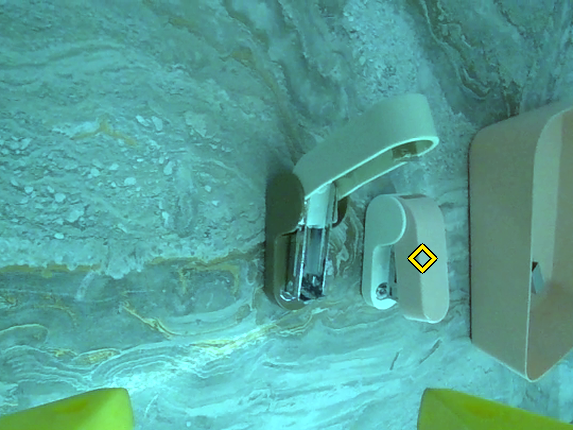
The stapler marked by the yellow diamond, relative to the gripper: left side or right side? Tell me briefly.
Right, that's it.

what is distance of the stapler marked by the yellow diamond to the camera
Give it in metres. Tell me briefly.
About 0.201 m.

